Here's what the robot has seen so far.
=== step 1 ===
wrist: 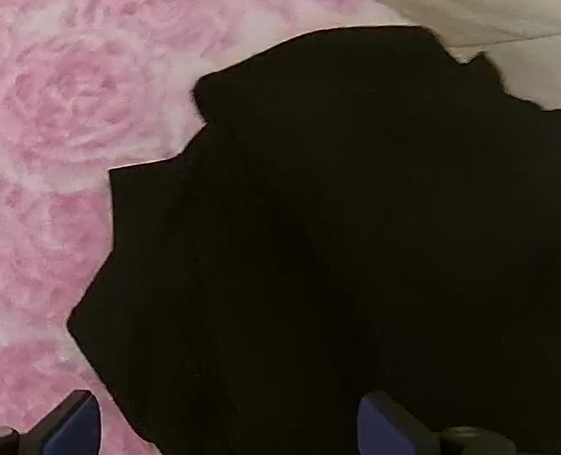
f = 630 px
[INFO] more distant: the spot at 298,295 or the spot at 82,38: spot at 82,38
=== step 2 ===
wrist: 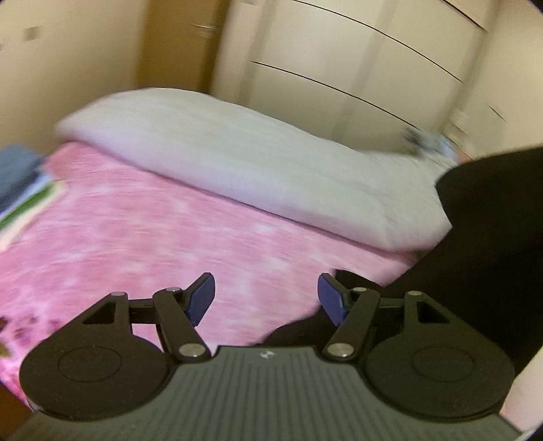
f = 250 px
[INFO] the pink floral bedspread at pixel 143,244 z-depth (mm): 625
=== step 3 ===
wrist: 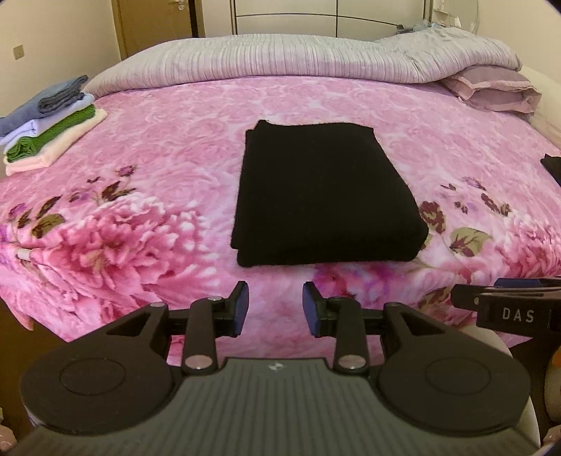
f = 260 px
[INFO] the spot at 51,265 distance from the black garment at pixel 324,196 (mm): 375
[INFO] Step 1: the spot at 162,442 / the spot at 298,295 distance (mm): 114
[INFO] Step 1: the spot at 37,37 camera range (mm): 453
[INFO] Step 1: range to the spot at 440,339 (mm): 320
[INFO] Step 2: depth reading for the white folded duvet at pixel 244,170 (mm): 811
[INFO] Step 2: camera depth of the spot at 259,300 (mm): 622
